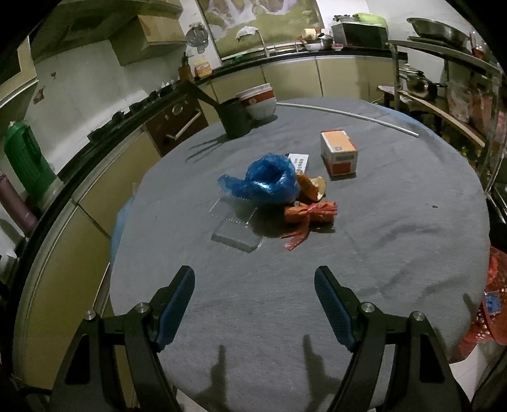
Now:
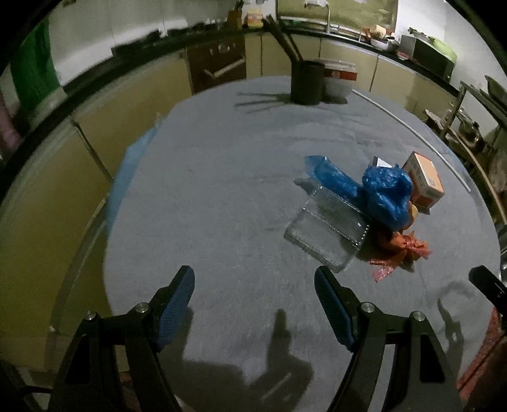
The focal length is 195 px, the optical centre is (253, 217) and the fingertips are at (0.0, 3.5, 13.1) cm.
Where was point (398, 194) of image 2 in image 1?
[273, 174]
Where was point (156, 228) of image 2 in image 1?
[136, 260]
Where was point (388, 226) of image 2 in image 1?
[273, 202]
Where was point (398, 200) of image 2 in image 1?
[272, 179]
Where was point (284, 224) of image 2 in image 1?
[211, 232]
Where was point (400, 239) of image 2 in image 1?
[297, 208]
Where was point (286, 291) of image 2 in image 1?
[211, 274]
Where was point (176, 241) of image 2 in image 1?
[147, 265]
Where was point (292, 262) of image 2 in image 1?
[216, 254]
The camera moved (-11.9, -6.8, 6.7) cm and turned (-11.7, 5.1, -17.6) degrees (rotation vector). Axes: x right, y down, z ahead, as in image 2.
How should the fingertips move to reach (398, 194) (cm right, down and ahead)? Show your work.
Match in image 1: (273, 174)
Lens distortion: too large to triangulate
Depth ≈ 15.3 cm
Right of the camera ≈ 14.4 cm
Down from the camera ≈ -2.3 cm
Offset = (right, down, depth) - fingertips = (14.4, -2.3, 15.3) - (0.0, 3.5, 13.1) = (14.4, -5.8, 2.2) cm
If I closed now, would that point be between the fingertips? no
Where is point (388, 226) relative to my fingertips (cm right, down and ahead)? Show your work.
Match in image 1: (273, 202)
Lens distortion: too large to triangulate
Depth ≈ 15.8 cm
Right of the camera ≈ 13.3 cm
Down from the camera ≈ 0.9 cm
Offset = (right, down, depth) - fingertips = (13.3, 0.9, 15.8) - (0.0, 3.5, 13.1) = (13.3, -2.6, 2.7) cm
If I closed now, would that point be between the fingertips? no
